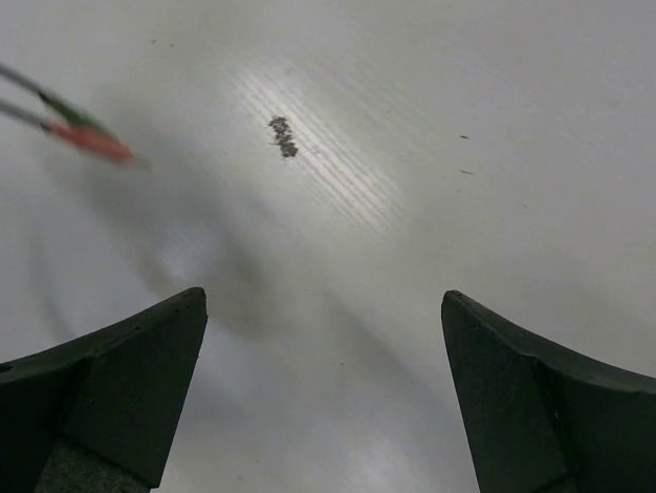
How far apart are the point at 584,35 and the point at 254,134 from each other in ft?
0.662

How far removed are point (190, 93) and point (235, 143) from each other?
49 mm

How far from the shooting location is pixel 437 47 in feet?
0.792

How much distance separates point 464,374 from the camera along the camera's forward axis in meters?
0.122

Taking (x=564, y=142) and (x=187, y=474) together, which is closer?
(x=564, y=142)

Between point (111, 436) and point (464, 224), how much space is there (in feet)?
0.670

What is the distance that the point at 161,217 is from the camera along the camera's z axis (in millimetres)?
289

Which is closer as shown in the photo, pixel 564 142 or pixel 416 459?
pixel 564 142

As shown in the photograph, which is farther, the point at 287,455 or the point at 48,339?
the point at 48,339

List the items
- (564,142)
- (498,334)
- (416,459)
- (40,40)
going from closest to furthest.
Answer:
(498,334)
(564,142)
(416,459)
(40,40)

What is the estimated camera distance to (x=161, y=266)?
0.290 meters

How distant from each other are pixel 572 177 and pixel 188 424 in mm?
292

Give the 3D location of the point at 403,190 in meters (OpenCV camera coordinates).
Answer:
(0.046, -0.034, 0.248)

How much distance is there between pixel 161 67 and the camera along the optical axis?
0.287m

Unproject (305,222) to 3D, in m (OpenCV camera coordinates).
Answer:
(-0.014, -0.015, 0.264)

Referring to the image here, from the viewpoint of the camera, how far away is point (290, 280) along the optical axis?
0.267 metres

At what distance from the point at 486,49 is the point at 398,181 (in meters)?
0.091

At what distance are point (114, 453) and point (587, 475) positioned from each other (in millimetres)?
93

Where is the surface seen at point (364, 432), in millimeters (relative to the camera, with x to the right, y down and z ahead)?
(23, 117, 257)

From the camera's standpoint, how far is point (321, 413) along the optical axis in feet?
0.864

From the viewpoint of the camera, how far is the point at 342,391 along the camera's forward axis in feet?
0.852

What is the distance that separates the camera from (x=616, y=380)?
0.069 metres

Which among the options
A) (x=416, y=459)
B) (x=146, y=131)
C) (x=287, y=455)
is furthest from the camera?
(x=146, y=131)
